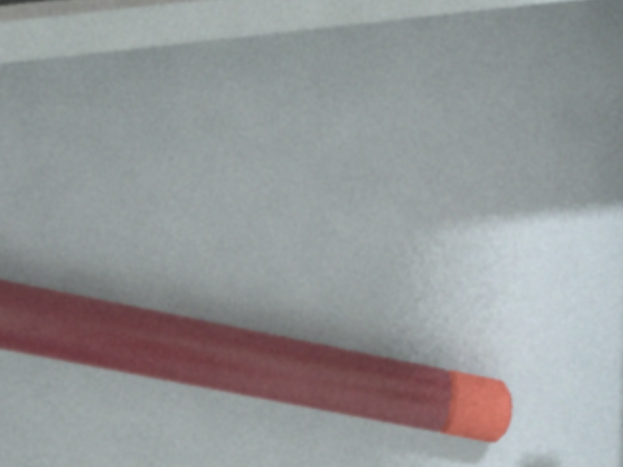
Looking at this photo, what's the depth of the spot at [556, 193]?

4.5 inches

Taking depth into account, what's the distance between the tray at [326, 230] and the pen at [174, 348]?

1.1 inches

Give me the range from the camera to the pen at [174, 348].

4.3 inches

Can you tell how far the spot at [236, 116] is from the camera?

4.2 inches

